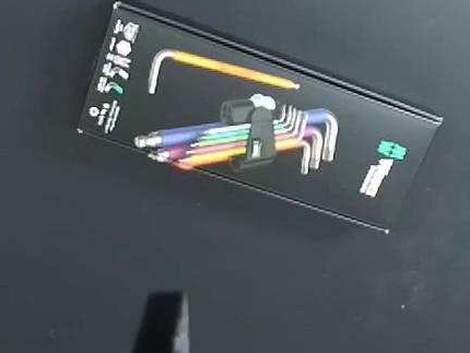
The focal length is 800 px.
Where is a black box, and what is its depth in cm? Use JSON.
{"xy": [221, 109], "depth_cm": 56.2}
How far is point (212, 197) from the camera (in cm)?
62.7
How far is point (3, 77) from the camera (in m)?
0.577
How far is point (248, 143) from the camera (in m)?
0.574
